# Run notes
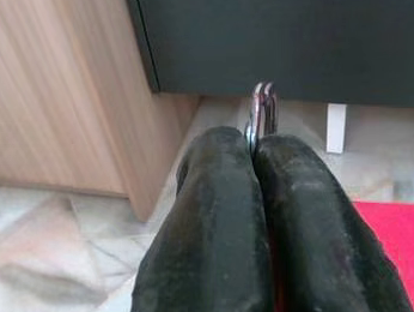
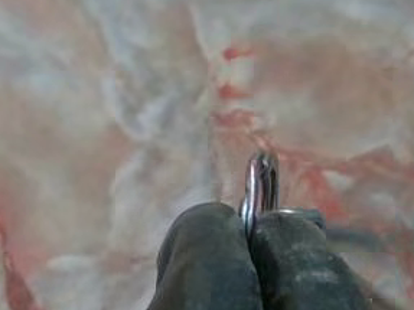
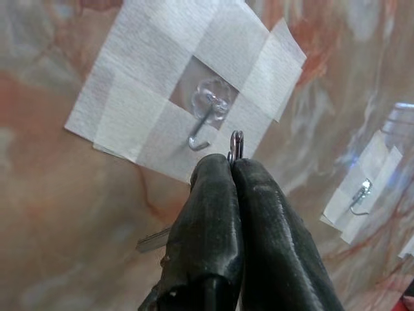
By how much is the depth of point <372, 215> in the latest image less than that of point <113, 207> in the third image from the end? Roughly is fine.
78 centimetres.

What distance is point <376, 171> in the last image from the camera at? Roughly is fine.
Approximately 25 centimetres.

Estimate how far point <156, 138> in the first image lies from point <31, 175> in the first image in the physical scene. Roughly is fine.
Approximately 27 centimetres.

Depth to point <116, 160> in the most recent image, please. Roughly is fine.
Approximately 12 centimetres.

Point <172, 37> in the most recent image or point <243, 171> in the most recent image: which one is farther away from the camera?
Point <172, 37> in the most recent image.

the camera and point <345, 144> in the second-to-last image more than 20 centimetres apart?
Yes.

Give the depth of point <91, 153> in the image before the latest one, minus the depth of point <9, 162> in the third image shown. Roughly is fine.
24 centimetres.

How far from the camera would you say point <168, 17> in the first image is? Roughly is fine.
Approximately 86 centimetres.

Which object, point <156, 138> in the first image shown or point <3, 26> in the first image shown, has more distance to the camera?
Point <156, 138> in the first image shown.

